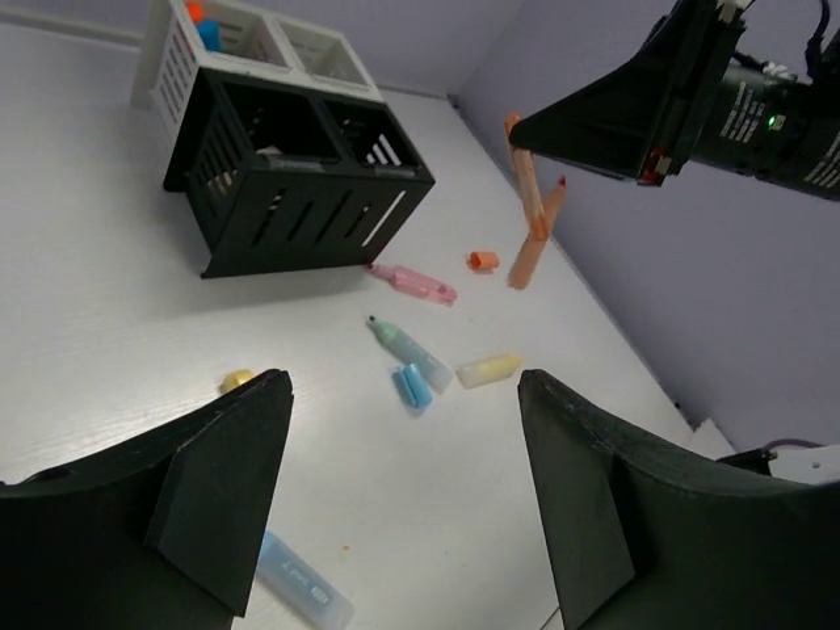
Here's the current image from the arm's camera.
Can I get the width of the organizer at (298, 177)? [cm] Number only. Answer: 21.7
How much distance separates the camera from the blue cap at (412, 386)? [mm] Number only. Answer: 479
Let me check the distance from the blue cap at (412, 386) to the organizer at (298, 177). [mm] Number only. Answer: 211
